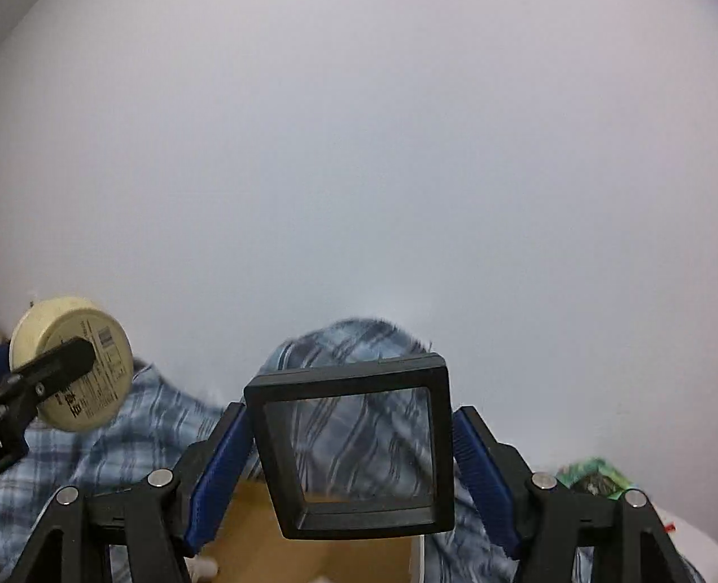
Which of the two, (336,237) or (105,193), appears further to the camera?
(105,193)

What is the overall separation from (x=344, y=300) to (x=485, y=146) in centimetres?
29.5

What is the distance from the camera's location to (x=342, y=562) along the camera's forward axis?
0.280 m

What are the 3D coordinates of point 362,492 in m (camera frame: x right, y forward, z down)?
(0.005, 0.345, 0.225)

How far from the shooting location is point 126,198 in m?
0.553

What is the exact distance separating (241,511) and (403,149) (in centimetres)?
51.3

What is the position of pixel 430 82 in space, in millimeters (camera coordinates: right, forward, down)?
(103, 428, -302)

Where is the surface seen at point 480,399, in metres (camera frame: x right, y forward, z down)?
(0.176, 0.461, 0.152)

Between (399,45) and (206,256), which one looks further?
(206,256)

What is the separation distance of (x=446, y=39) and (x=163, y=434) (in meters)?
0.700

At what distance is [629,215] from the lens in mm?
388

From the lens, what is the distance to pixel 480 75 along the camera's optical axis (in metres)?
0.411

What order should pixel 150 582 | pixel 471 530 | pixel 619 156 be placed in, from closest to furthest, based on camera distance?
1. pixel 150 582
2. pixel 471 530
3. pixel 619 156

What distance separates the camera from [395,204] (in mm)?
460

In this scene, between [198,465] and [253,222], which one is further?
[253,222]

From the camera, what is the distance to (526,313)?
438 mm

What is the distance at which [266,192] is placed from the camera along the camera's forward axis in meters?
0.494

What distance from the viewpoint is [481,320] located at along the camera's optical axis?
45.2 cm

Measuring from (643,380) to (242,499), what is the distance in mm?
614

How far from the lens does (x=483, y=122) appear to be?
421 millimetres

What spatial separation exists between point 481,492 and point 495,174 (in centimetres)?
43.8

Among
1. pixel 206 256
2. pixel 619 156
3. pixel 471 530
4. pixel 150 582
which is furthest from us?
pixel 206 256

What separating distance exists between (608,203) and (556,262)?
127 mm
